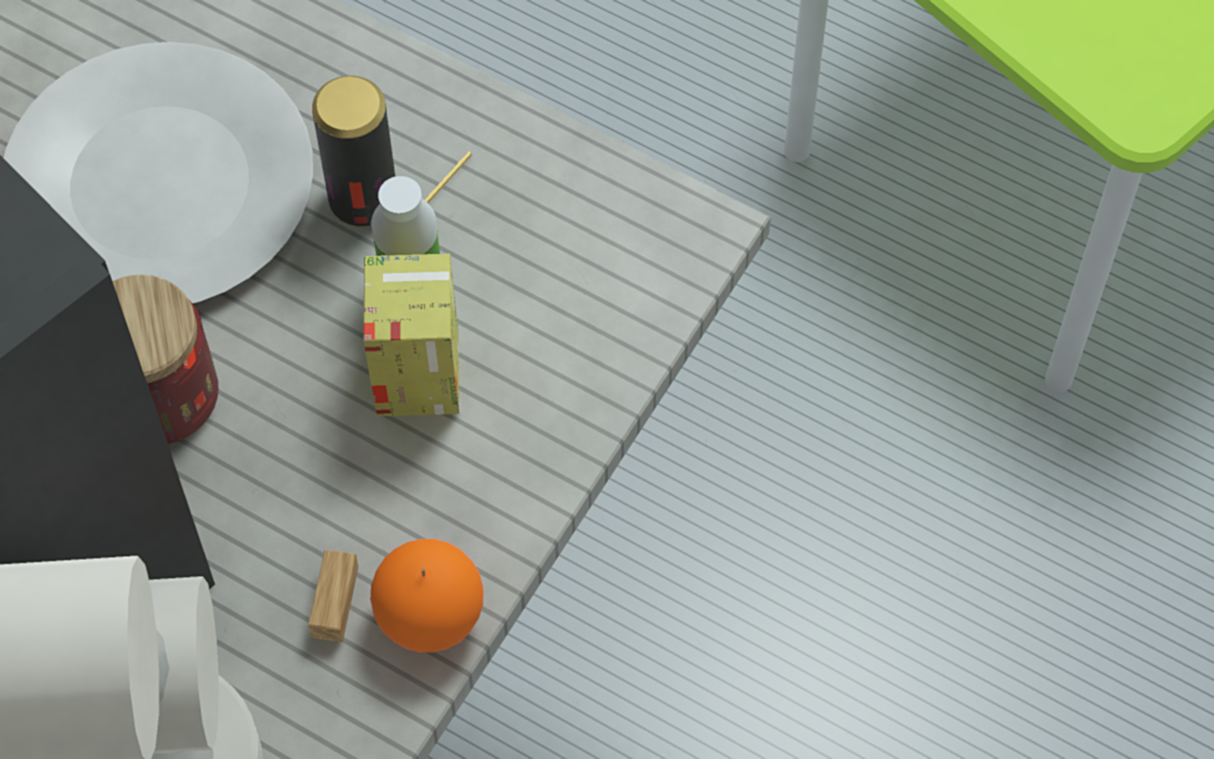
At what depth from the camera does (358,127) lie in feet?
6.286

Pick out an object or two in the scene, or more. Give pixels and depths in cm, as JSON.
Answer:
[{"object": "can", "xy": [353, 146], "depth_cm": 192.8}]

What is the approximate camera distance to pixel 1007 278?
2.819m

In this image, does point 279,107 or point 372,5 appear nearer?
point 279,107

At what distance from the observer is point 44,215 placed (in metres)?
1.519

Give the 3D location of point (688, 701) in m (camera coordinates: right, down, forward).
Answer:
(0.079, 0.312, 2.606)

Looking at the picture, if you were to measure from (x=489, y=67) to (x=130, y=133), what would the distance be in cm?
91.7

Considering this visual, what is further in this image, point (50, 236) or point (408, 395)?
point (408, 395)

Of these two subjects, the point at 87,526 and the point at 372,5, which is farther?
the point at 372,5

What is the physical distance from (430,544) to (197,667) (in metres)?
0.266

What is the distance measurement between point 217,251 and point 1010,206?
1114 mm

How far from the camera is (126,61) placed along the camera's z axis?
2084 millimetres

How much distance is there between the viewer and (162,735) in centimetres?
163.2

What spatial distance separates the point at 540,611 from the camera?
104.28 inches

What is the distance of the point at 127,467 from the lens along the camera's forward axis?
66.06 inches

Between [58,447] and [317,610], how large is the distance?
1.052ft

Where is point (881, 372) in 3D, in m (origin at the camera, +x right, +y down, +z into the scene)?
(0.283, -0.007, 2.769)

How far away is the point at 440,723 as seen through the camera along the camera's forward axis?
185.9 centimetres
